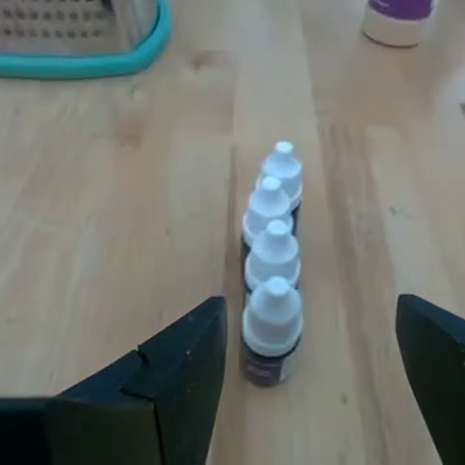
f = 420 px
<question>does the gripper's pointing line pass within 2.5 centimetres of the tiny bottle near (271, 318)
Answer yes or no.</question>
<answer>yes</answer>
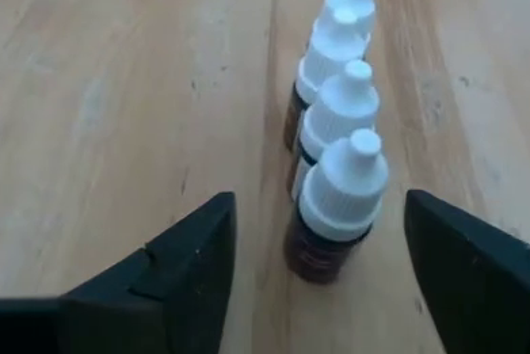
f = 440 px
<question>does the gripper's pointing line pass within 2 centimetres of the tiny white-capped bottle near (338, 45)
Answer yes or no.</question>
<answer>no</answer>
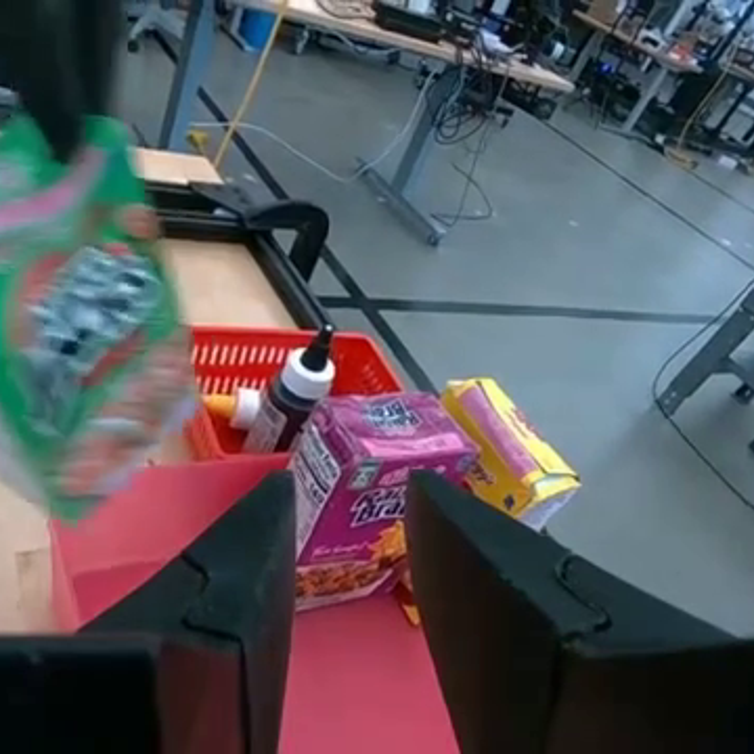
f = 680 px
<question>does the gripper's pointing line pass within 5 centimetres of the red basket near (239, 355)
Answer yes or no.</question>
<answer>no</answer>
